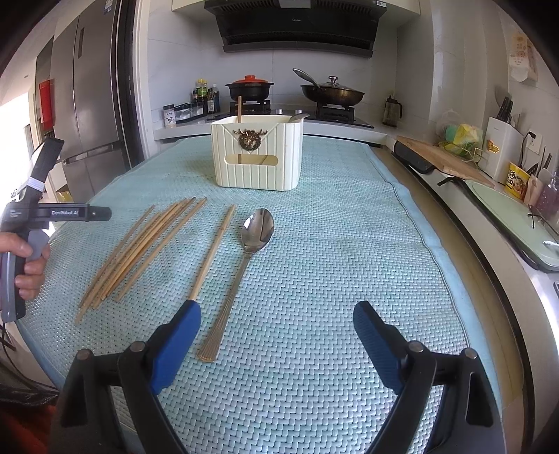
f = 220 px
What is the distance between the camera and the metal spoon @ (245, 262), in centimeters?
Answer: Looks like 24.4 cm.
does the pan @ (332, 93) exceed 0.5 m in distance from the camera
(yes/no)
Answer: yes
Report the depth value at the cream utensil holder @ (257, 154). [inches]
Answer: Roughly 13.6 in.
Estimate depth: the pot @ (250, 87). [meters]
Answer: Its depth is about 0.849 m.
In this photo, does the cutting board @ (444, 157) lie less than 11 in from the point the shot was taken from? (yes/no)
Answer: no
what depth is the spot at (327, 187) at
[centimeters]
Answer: 40.6 cm.
